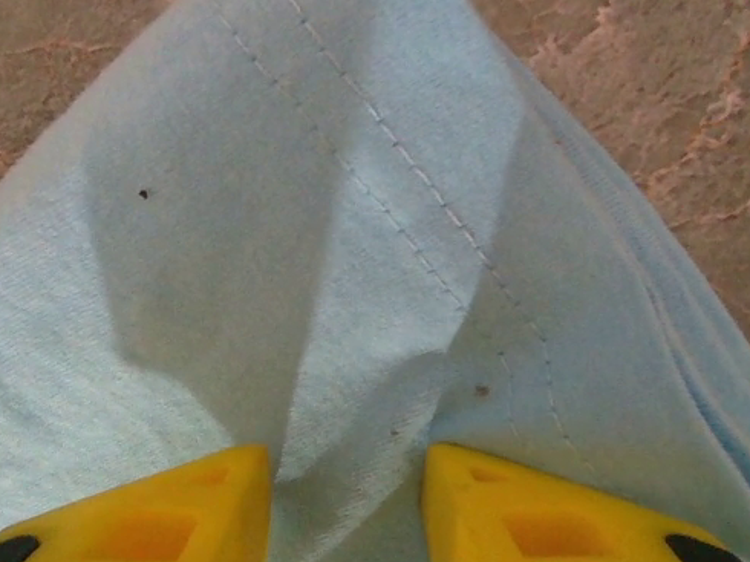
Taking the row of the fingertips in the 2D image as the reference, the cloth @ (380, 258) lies above it.
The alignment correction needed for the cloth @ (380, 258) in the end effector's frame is 0.4 cm right and 3.4 cm up.
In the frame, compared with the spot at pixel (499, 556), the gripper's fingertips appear higher.
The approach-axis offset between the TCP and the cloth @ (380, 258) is 0.8 cm.
